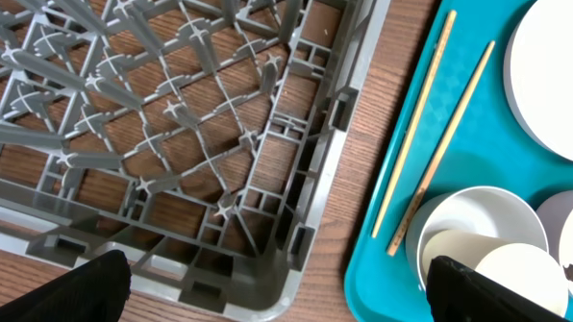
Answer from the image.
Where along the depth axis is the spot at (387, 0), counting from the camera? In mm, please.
206
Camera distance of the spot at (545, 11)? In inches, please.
12.2
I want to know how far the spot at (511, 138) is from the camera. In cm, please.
32.5
